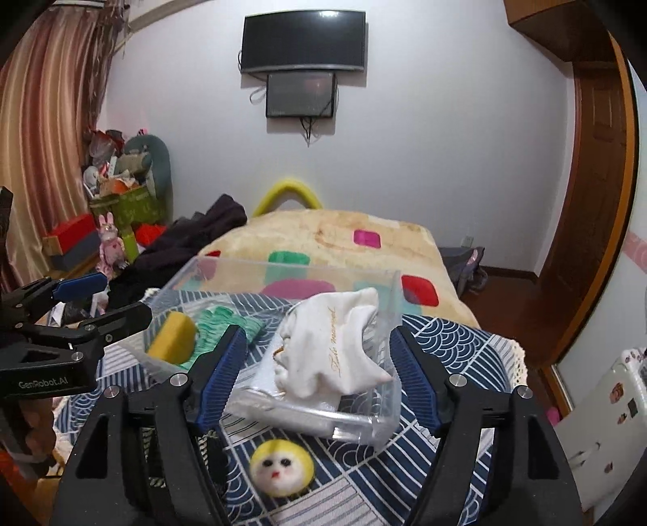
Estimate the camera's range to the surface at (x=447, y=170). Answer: Around 135 cm.
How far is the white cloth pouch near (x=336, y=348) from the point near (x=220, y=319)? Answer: About 15 cm, straight-line.
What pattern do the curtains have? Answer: The curtains have vertical stripes.
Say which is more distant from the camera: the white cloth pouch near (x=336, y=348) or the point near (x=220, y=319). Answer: I think the point near (x=220, y=319).
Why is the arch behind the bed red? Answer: It's yellow, not red.
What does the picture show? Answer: Two black gripper arms with blue pads reach toward a clear bin of items on a patterned cloth, in a room with a bed and a wall-mounted screen.
